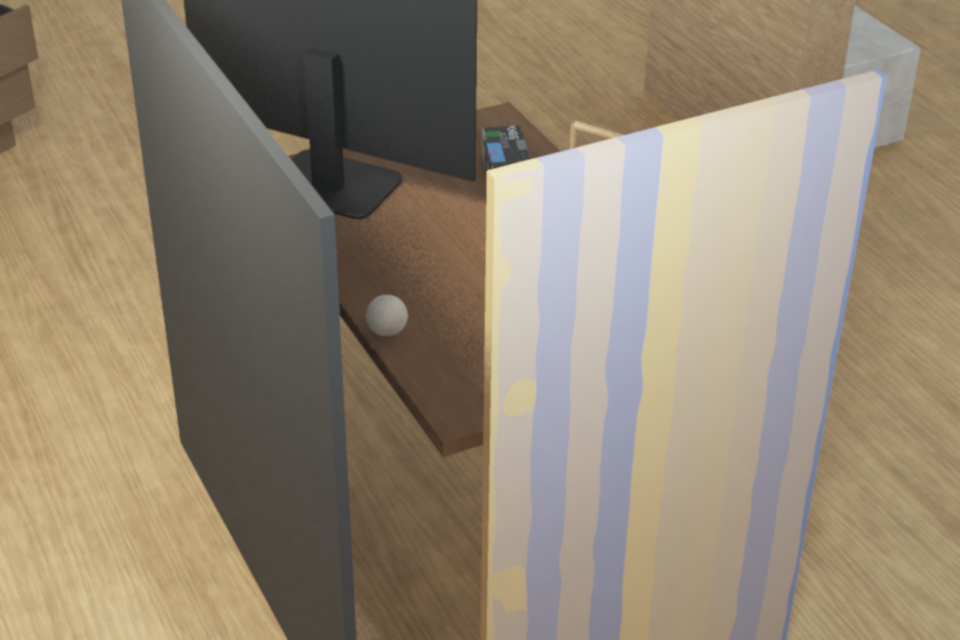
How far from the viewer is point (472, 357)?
102.53 inches

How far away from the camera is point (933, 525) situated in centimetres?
320.2

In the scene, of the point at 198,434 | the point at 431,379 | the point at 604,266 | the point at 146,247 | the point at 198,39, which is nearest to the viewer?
the point at 604,266

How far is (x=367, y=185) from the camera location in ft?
9.823

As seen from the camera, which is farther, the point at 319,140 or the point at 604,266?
the point at 319,140

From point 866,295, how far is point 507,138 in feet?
3.916

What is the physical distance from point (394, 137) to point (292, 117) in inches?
8.23

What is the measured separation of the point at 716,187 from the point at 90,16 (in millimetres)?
3235

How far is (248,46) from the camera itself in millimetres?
2911

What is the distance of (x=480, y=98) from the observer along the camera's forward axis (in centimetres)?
455.1

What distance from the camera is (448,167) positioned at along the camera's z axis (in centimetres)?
286.6

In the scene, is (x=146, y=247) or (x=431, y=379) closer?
(x=431, y=379)

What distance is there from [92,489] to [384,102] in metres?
1.028

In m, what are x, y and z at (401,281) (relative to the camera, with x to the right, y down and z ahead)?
(-0.133, -0.065, 2.770)

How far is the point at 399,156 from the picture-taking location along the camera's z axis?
9.514 ft

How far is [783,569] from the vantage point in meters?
2.733

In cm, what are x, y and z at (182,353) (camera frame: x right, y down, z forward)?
(-56.7, 6.4, 311.0)
